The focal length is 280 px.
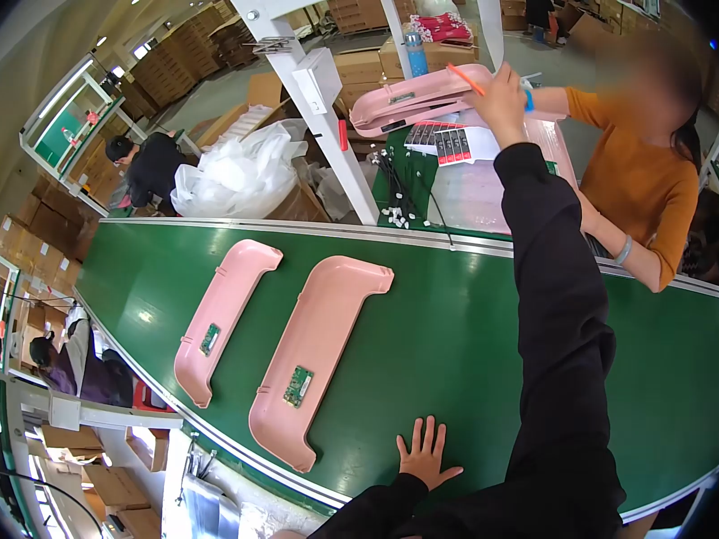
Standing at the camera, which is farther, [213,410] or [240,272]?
[240,272]

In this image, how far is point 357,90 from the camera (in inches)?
66.93

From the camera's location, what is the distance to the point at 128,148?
1130 millimetres

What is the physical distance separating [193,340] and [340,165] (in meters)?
0.641

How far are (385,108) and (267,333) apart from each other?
78.9 centimetres

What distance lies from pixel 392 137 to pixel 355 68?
113.4cm

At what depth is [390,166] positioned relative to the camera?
0.755 m

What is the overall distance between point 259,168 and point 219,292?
74.7 cm

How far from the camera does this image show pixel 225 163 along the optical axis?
1145 millimetres

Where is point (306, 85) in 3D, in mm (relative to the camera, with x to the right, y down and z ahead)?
(-73, -262, 326)

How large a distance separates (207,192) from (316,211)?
0.583 meters

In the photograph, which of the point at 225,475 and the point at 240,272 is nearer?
the point at 225,475

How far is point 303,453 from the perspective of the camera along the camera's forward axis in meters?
0.486

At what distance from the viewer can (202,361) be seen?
664 mm

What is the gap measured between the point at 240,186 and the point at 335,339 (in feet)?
3.261

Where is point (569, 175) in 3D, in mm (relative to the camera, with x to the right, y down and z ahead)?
(585, -258, 570)

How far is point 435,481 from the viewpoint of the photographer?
396 millimetres

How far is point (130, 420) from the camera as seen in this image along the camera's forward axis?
1.489 ft

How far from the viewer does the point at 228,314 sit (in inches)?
27.96

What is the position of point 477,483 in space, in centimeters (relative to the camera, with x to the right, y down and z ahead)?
(22.7, 40.6, 37.2)
